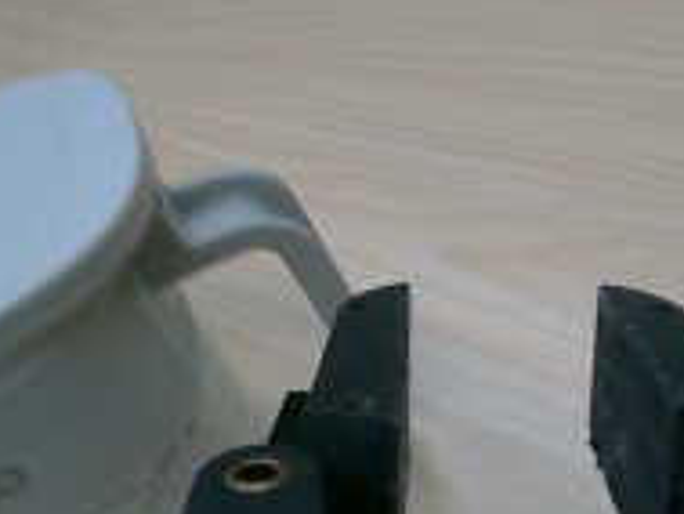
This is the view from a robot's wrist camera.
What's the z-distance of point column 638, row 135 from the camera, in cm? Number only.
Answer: 27.5
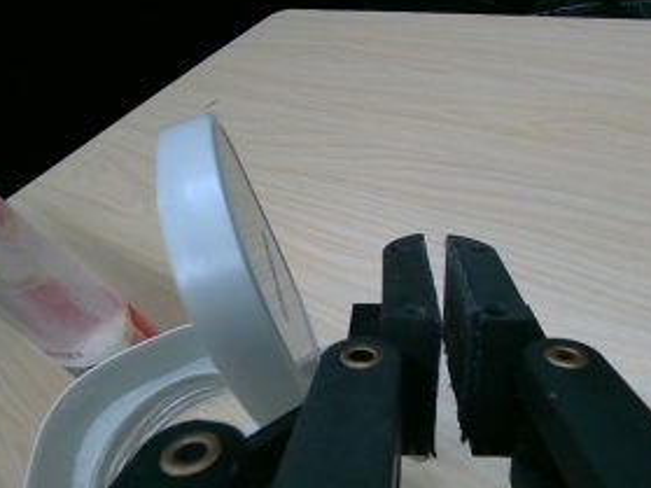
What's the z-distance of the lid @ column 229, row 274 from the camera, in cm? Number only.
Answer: 9.4
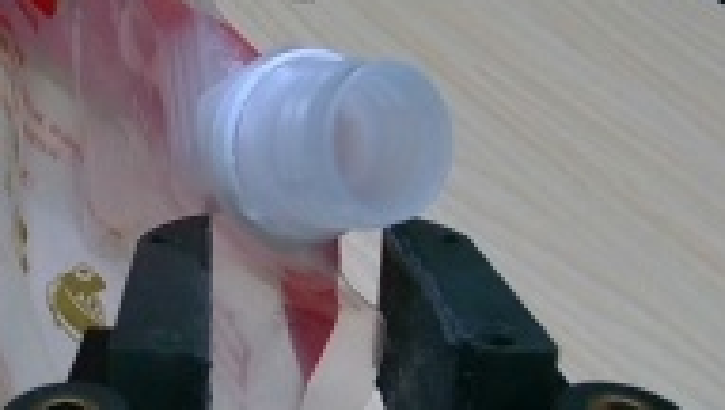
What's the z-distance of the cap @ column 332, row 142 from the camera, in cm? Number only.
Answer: 9.3
